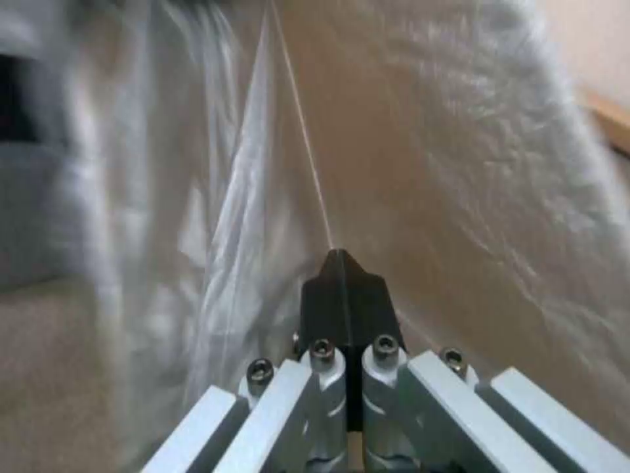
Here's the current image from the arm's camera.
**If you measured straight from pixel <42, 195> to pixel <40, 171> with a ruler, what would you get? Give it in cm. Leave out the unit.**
3.0

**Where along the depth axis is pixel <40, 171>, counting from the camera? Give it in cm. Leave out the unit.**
44.8

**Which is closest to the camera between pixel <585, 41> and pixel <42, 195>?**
pixel <42, 195>

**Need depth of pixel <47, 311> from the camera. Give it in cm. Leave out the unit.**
50.0

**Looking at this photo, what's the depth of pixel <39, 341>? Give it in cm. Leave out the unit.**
47.0

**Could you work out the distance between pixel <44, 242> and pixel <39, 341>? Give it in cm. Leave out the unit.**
11.2

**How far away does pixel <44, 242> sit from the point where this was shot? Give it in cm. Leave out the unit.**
49.4

